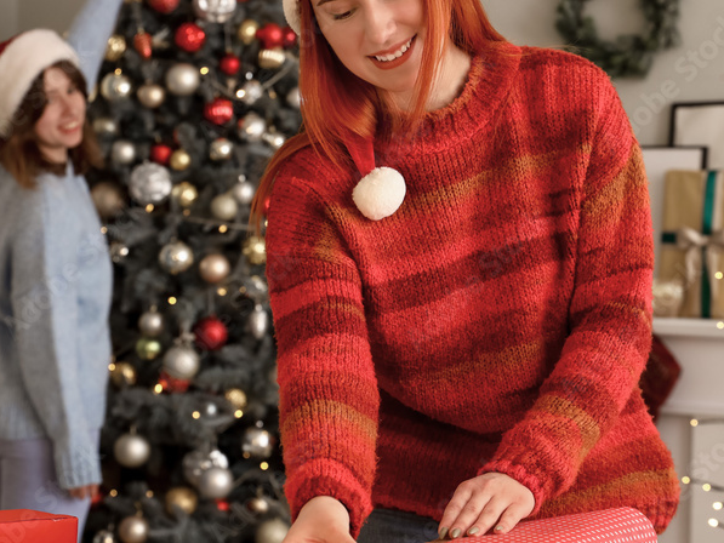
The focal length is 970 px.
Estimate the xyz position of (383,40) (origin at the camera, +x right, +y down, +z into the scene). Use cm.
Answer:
(2, -24, 101)

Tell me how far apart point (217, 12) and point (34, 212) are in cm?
85

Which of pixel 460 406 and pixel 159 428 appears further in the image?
pixel 159 428

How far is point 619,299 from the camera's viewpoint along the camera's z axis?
3.34 feet

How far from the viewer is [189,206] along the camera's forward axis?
2.90 metres

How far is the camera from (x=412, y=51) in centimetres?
104

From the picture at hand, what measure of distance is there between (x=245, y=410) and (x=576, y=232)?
1.95 meters

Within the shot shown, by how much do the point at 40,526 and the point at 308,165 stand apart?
0.49 metres

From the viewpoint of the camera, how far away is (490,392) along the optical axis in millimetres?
1067

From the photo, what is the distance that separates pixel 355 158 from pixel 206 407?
6.00 feet

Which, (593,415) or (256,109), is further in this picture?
(256,109)

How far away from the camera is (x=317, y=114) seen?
112 centimetres

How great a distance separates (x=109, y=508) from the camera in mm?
2883

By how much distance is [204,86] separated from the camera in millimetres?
2906

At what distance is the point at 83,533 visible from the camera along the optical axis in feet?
9.50

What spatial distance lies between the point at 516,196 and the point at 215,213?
1893 millimetres

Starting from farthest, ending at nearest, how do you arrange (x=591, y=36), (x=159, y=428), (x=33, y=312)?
1. (x=591, y=36)
2. (x=159, y=428)
3. (x=33, y=312)

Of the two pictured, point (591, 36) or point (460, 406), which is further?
point (591, 36)

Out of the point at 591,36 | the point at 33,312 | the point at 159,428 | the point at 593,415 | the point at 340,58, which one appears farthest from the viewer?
the point at 591,36

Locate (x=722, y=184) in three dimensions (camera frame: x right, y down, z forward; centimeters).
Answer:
(119, -28, 326)

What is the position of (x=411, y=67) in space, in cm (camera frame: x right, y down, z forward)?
(5, -22, 105)

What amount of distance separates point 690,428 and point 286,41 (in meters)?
1.73

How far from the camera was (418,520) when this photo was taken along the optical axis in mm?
1141
